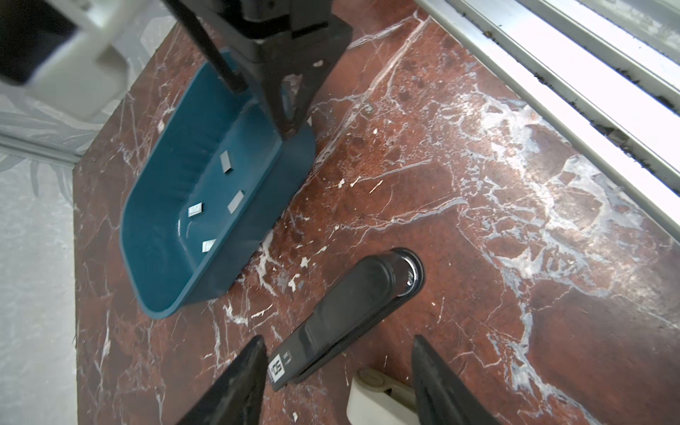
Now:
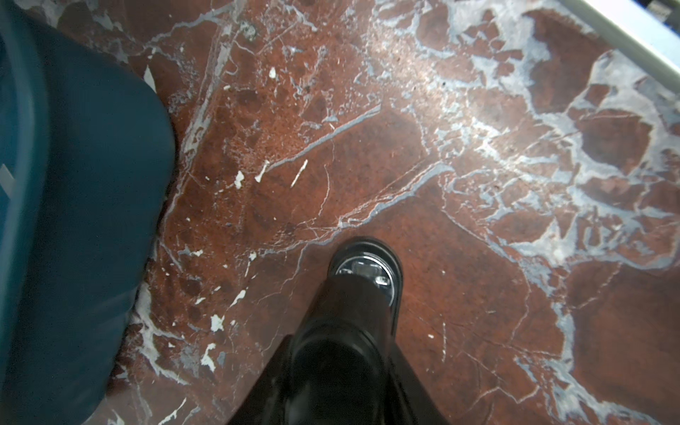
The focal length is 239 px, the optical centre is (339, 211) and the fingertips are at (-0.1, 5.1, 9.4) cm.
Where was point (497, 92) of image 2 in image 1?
[503, 165]
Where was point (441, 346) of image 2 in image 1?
[438, 312]
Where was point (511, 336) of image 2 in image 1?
[487, 318]
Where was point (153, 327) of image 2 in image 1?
[268, 256]
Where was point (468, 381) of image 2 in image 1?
[452, 342]
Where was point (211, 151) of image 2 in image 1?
[330, 165]
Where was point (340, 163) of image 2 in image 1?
[401, 186]
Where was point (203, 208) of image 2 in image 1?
[317, 194]
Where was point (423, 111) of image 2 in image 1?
[456, 167]
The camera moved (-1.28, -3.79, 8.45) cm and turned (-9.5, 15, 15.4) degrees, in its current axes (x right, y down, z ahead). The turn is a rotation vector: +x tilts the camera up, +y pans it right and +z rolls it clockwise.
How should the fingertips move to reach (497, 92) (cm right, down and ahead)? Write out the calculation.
In image 1: (503, 165)
Lens distortion: small
Without the rotation = (503, 165) rotated by (9.5, -15, -15.4) degrees = (409, 99)
Shift in x = 409 - 497 = -88 px
Pixels from centre = 409 - 339 = 70 px
Depth = (focal length * move right - pixels from centre * move ahead) / shift = (239 * (-1.28) - 70 * 8.45) / (-88) = (-305.92 - 591.5) / (-88) = -897.42 / (-88) = 10.2 cm
Right of the camera: about 6.8 cm
Down from the camera: about -4.7 cm
Offset = (right, down, depth) - fingertips = (6.8, -4.7, 10.2) - (-0.1, 5.1, 9.4) = (6.9, -9.8, 0.8) cm
Is that point where the fingertips would close? no
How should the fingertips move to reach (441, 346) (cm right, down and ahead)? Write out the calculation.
In image 1: (438, 312)
Lens distortion: small
Without the rotation = (438, 312) rotated by (9.5, -15, -15.4) degrees = (383, 244)
Shift in y = 244 - 346 = -102 px
Pixels from centre = 244 - 211 = 33 px
Depth = (focal length * move down - pixels from centre * move ahead) / shift = (239 * (-3.79) - 33 * 8.45) / (-102) = (-905.81 - 278.85) / (-102) = -1184.66 / (-102) = 11.6 cm
Right of the camera: about 5.0 cm
Down from the camera: about 6.1 cm
Offset = (right, down, depth) - fingertips = (5.0, 6.1, 11.6) - (-0.1, 5.1, 9.4) = (5.1, 1.0, 2.2) cm
Is that point where the fingertips would close? no
